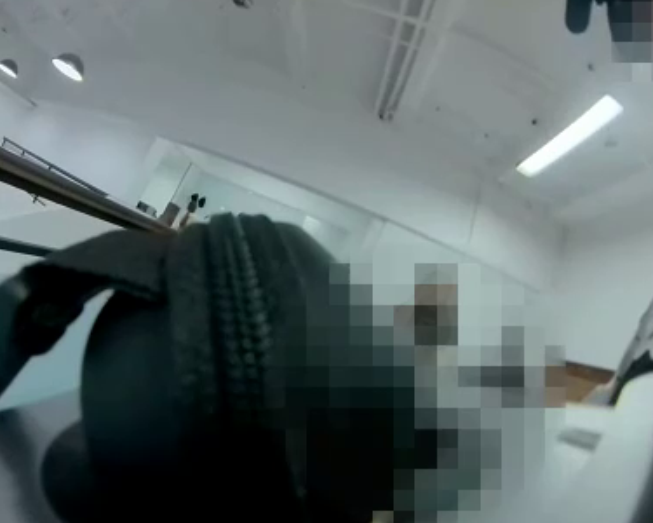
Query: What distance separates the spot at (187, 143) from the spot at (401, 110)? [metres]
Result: 3.005m.
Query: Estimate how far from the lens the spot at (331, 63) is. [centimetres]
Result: 282.2cm.
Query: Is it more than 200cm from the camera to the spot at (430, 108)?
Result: Yes.
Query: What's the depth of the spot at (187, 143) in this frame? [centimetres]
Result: 321.2cm.
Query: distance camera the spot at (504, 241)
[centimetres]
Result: 333.9cm.
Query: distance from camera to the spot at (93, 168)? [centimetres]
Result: 328.5cm.
